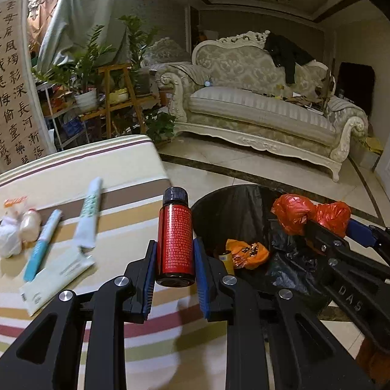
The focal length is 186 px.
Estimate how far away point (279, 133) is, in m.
1.227
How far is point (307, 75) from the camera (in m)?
1.187
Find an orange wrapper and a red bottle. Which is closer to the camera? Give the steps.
Orange wrapper: pixel (246, 253), depth ≈ 30.5 cm
Red bottle: pixel (174, 238), depth ≈ 10.8 cm
Comparison: 10.8 < 30.5
Closer: red bottle
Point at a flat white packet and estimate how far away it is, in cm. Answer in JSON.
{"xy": [57, 279], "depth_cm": 13.3}
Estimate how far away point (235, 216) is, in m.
0.342
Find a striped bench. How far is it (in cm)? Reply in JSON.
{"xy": [118, 165], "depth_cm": 27.1}
